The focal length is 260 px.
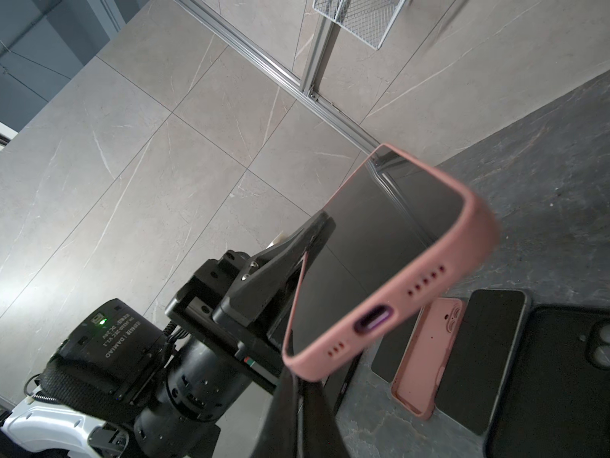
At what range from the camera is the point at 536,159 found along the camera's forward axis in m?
0.39

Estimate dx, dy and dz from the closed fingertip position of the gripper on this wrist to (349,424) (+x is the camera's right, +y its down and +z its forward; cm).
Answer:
(7.4, 24.8, 32.5)

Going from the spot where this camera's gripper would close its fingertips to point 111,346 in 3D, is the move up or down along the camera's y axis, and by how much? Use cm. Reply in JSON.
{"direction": "down", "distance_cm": 2.5}

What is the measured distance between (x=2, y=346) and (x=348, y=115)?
102.0 centimetres

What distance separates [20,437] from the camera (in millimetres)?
249

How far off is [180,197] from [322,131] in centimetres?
45.4

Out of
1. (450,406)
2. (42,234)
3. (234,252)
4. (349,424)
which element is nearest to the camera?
(234,252)

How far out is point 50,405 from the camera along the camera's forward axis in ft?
0.81

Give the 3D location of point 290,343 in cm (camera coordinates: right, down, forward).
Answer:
(-0.5, 3.8, 9.1)

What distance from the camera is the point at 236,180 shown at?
0.72 meters

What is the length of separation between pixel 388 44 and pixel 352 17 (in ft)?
0.49

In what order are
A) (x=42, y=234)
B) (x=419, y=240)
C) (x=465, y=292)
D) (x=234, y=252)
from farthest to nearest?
(x=42, y=234) → (x=465, y=292) → (x=234, y=252) → (x=419, y=240)

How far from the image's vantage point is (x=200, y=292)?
0.17 metres

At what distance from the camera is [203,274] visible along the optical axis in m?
0.17

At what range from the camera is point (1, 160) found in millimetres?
617

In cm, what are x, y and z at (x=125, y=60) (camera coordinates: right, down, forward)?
(-50.2, -44.0, 70.8)

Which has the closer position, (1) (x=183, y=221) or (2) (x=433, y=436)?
(2) (x=433, y=436)

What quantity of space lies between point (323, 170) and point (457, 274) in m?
0.74

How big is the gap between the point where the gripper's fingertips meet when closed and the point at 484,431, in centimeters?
26.0

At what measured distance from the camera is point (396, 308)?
2.61 inches

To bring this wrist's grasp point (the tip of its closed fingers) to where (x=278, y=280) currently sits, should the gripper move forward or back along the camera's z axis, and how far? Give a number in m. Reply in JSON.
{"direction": "forward", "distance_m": 0.057}

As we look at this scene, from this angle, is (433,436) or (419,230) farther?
(433,436)

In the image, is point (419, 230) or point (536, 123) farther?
point (536, 123)

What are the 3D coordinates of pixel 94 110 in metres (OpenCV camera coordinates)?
(-0.561, -0.295, 0.674)

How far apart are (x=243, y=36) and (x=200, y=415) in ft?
2.92

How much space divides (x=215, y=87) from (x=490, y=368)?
0.84 meters

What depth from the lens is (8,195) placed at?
60.9 cm
